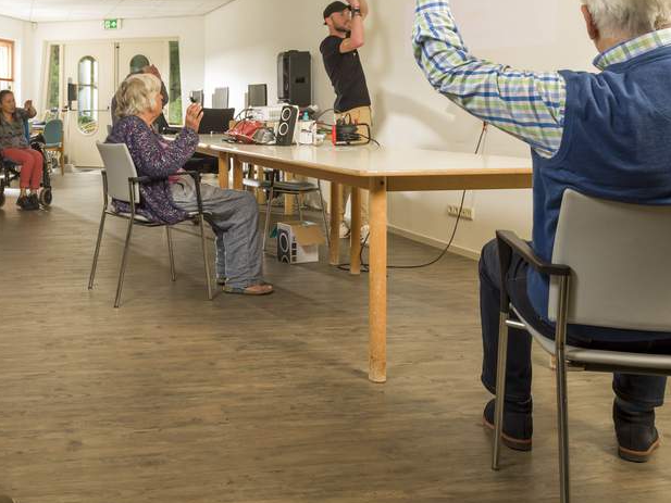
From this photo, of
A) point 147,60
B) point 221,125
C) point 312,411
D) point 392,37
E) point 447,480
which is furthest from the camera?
point 147,60

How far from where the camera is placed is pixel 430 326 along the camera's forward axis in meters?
3.65

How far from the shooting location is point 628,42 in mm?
1622

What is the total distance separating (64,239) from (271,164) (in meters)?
2.65

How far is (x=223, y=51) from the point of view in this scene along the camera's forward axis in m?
11.9

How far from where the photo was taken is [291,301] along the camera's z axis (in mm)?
4050

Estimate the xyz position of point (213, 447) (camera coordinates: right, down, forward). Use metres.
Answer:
(-0.34, 0.53, 2.26)

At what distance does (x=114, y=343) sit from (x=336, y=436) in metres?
1.21

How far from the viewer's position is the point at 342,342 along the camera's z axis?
11.0 ft

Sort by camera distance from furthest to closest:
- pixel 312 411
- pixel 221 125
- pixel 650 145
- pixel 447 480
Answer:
pixel 221 125 → pixel 312 411 → pixel 447 480 → pixel 650 145

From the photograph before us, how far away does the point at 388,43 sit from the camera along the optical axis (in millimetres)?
6429

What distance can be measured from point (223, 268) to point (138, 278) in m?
0.56

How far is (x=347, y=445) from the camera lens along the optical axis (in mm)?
2316

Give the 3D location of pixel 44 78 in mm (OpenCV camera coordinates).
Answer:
(-5282, -3111, 13936)

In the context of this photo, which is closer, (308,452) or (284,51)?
(308,452)

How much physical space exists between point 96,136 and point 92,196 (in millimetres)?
5735

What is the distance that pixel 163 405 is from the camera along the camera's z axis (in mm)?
2558

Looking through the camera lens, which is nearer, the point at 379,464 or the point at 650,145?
the point at 650,145

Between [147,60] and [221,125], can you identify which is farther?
[147,60]

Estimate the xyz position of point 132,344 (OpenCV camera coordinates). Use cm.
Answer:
(-81, 37, 320)

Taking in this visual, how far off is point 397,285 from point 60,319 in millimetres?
1841

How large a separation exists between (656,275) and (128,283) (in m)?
3.24

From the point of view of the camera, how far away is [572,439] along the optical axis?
2.44 m
